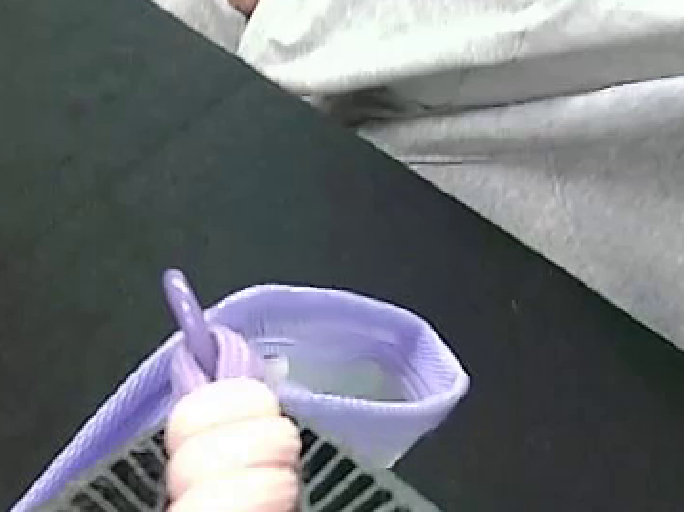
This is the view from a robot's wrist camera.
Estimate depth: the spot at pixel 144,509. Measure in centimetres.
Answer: About 11.1 centimetres from the camera.
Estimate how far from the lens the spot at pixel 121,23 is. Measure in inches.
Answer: The camera is 20.5 inches from the spot at pixel 121,23.
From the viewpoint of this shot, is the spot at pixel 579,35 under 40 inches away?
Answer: Yes
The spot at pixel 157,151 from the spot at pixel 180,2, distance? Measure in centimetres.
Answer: It's about 25.7 centimetres.
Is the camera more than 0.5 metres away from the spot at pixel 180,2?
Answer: Yes
